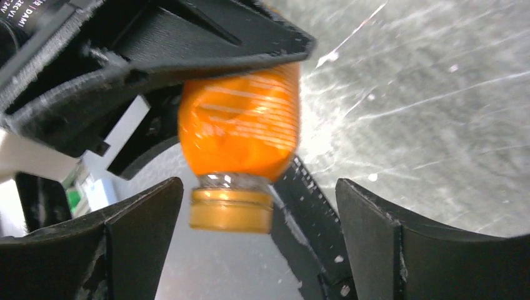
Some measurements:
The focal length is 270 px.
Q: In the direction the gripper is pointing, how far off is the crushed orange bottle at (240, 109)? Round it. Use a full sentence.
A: To be level with the crushed orange bottle at (240, 109), the gripper must still advance 0.01 m.
